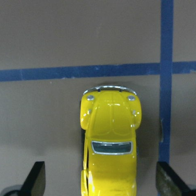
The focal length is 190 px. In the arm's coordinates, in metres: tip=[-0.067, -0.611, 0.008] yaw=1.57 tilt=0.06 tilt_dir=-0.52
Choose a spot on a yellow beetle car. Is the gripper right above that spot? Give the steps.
Yellow beetle car: at (110, 135)
Going straight down, the gripper lands at: (99, 166)
Gap right in the picture ~ 0.008 m
Gap up in the picture ~ 0.033 m
Picture right, in the arm's axes = (cos(yaw), sin(yaw)) = (cos(1.57), sin(1.57)) = (0.001, 1.000)
Picture up, in the arm's axes = (-sin(yaw), cos(yaw)) = (-1.000, 0.001)
Move = gap right * picture right + gap up * picture up = 0.008 * (0.001, 1.000) + 0.033 * (-1.000, 0.001) = (-0.033, 0.008) m
Target = tip + move = (-0.067, -0.611) + (-0.033, 0.008) = (-0.100, -0.603) m
Length of the move = sqrt((-0.033)**2 + 0.008**2) = 0.034 m
Lined up (within 0.02 m)? 0.034 >= 0.02, so no
